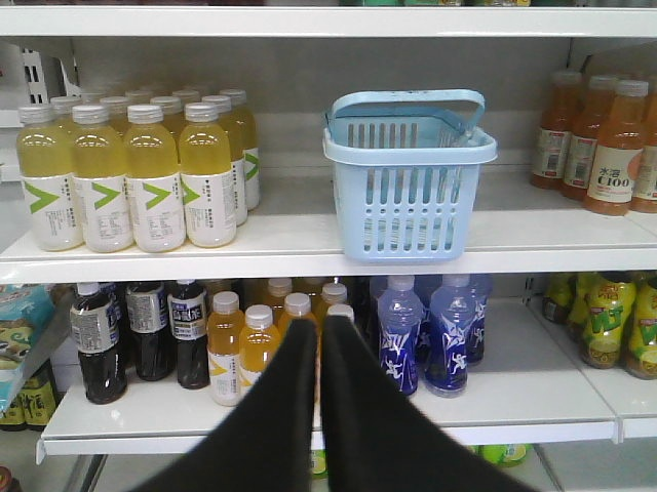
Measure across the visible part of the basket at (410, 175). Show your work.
True span: about 16.6 cm
Opposite edges: (333, 178), (478, 174)
Span in pixels = sqrt((478 - 333)^2 + (178 - 174)^2) = 145 px
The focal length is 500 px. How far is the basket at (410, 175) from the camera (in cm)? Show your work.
Depth = focal length * true span / span in pixels = 500 * 16.6 / 145 = 57.2 cm
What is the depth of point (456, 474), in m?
0.07
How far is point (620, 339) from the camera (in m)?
0.89
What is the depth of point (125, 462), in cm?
102.4
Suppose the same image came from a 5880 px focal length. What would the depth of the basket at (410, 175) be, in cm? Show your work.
Depth = focal length * true span / span in pixels = 5880 * 16.6 / 145 = 673.2 cm
